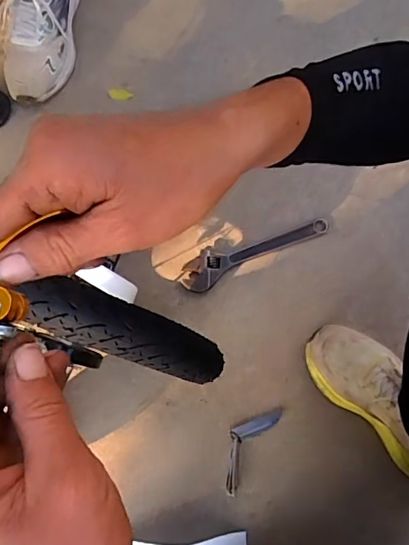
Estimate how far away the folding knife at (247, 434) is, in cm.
65.6
